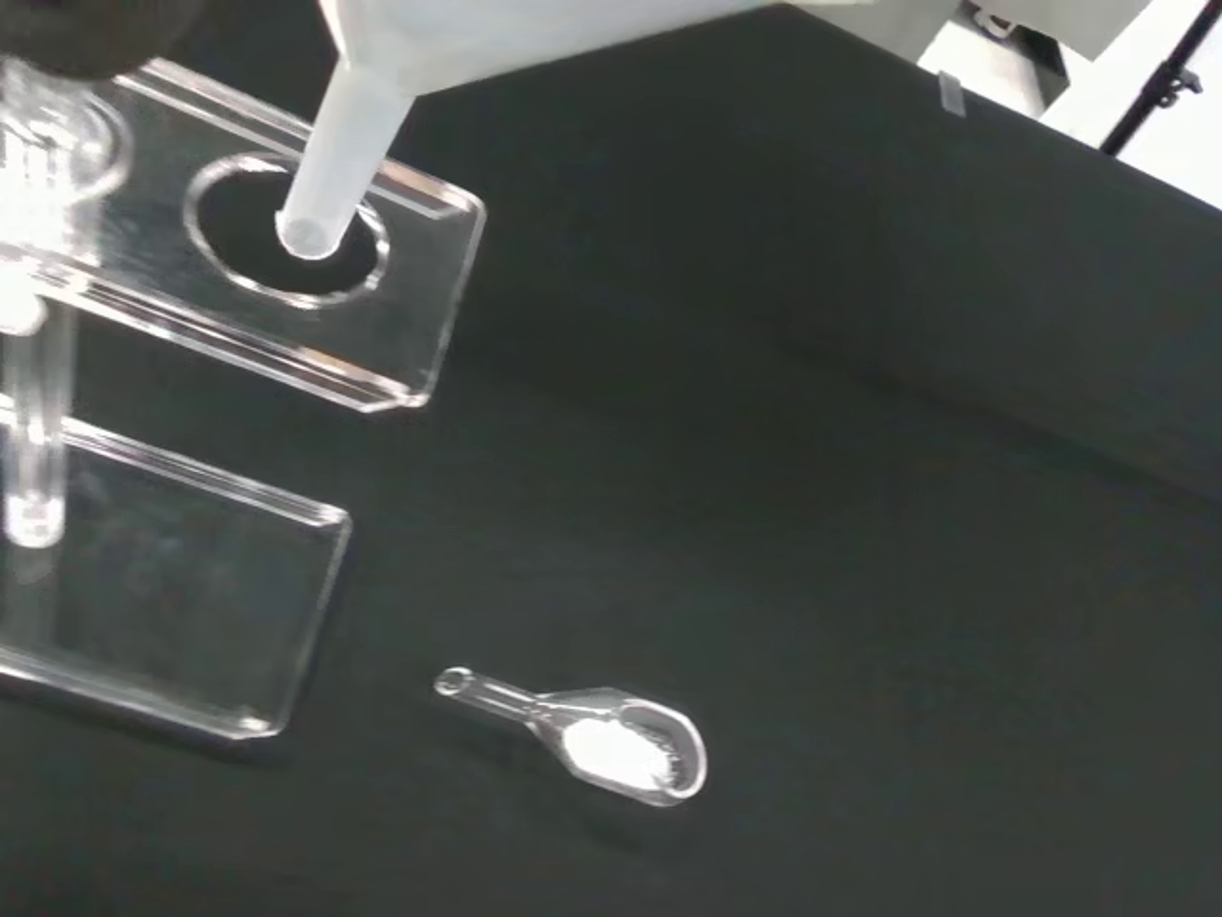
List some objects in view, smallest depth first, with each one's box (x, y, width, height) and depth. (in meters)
- clear plastic scoop: [435, 669, 273, 139], 0.437 m
- black tripod: [1100, 0, 122, 157], 1.700 m

